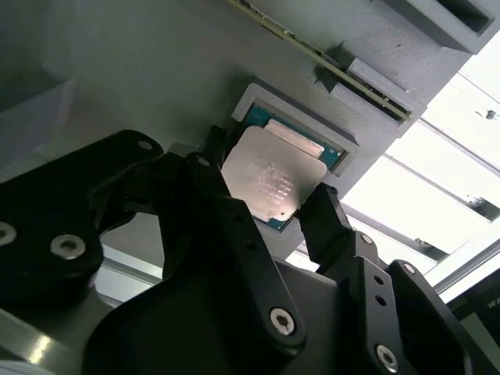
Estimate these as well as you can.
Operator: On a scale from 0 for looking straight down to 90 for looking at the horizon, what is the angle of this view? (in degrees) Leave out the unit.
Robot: 32
